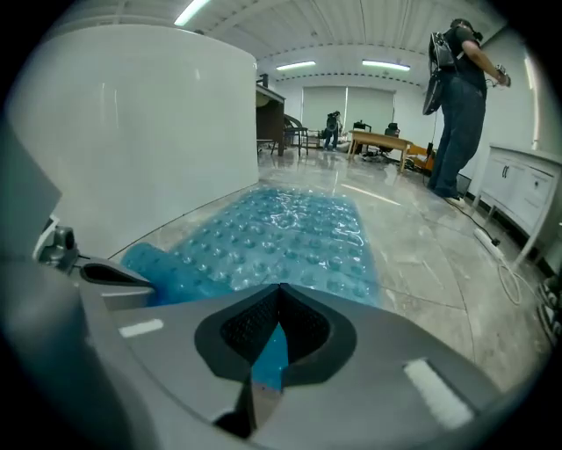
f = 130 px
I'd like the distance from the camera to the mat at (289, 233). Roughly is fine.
Approximately 12 inches.
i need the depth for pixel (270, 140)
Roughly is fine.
62 inches.
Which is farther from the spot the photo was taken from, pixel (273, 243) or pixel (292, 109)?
Farther: pixel (292, 109)
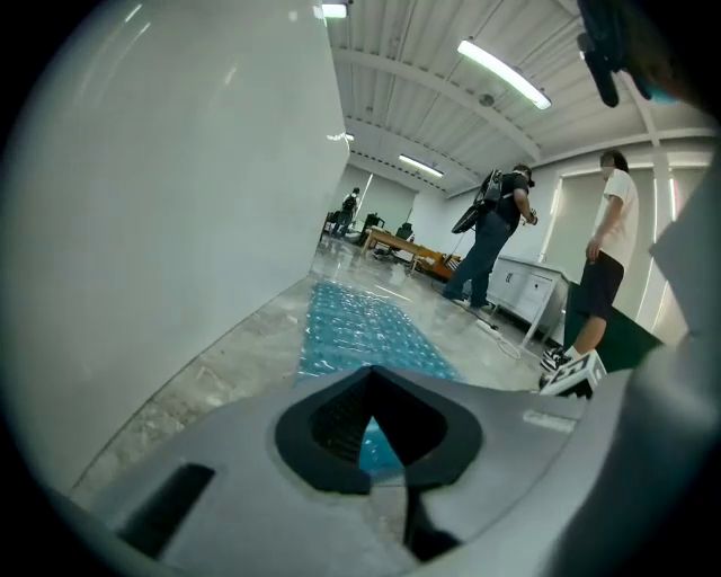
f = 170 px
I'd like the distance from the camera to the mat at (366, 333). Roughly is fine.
Approximately 19 inches.
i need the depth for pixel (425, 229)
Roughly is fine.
207 inches.
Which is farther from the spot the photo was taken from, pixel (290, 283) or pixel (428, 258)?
Farther: pixel (428, 258)
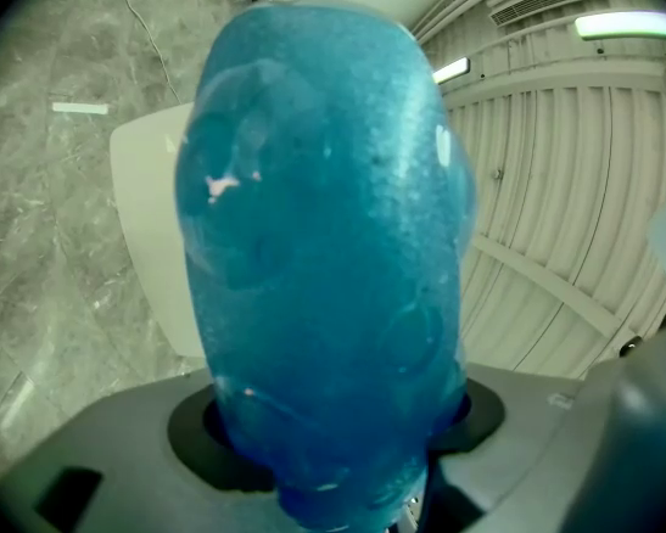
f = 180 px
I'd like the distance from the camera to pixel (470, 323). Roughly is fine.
Approximately 74 inches.
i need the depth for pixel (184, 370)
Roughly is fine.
41 inches.
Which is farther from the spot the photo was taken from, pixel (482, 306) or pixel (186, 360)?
Farther: pixel (482, 306)
